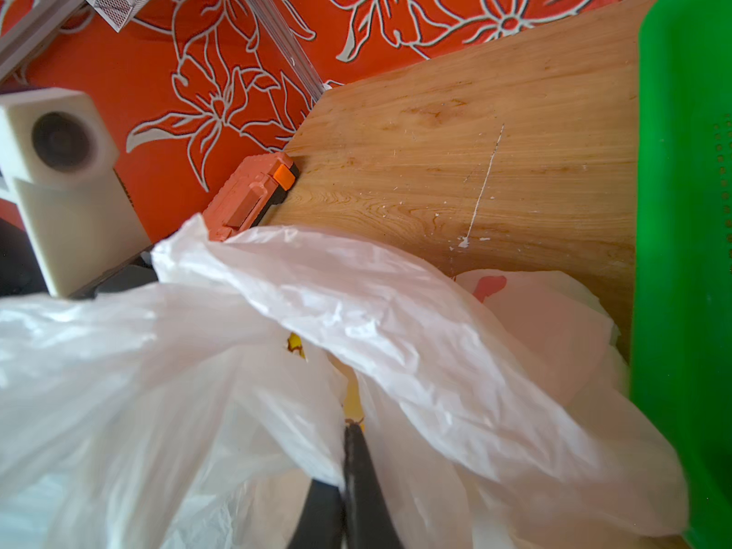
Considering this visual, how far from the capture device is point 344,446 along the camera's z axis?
0.276 feet

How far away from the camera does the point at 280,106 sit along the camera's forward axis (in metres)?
0.790

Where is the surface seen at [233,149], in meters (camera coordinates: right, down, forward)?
(-0.329, -0.286, 0.728)

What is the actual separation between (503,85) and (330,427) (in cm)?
49.4

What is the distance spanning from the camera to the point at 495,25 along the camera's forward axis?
51.7cm

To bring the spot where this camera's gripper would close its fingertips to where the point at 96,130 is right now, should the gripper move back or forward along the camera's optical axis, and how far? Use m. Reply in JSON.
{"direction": "forward", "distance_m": 0.032}

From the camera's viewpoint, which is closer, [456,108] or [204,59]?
[456,108]

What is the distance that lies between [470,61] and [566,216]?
351mm

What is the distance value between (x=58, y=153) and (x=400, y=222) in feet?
1.115

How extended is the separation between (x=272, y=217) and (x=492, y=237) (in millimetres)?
431

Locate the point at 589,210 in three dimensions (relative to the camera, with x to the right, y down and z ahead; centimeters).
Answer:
(19.9, -5.4, 29.0)

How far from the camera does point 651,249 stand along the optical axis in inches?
6.50

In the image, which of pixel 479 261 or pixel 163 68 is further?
pixel 163 68

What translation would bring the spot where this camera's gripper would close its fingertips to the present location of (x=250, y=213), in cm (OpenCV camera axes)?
(-21.9, -15.9, 48.4)

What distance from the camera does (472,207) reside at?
360 mm

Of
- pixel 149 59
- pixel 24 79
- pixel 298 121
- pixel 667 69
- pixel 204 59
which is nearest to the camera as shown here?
pixel 667 69

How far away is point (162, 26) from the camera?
583 mm

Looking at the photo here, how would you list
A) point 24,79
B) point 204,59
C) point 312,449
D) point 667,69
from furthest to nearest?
1. point 204,59
2. point 24,79
3. point 667,69
4. point 312,449

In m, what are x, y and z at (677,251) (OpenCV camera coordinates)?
(0.154, -0.011, 0.164)

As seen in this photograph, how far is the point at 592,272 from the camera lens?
0.264 metres

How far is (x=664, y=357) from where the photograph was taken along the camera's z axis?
144 millimetres

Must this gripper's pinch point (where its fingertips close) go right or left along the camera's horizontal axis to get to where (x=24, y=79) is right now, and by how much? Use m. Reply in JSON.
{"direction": "left", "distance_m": 0.563}

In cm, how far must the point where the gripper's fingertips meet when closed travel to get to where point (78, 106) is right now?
16.6

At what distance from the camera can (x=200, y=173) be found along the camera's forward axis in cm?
68.6

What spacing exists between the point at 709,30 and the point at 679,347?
0.255 meters

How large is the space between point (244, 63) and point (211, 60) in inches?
3.03

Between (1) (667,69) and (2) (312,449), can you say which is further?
(1) (667,69)
